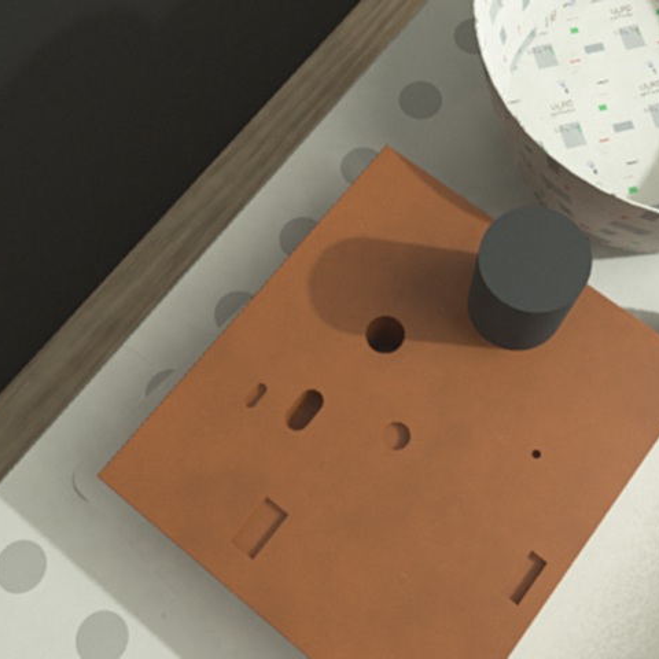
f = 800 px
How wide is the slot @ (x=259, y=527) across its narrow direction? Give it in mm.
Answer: 13 mm
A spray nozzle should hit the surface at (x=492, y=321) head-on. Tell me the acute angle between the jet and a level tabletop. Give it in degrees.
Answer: 0°
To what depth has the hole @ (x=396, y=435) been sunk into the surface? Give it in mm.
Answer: 4 mm
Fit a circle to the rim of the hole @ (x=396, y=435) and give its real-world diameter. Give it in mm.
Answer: 13 mm
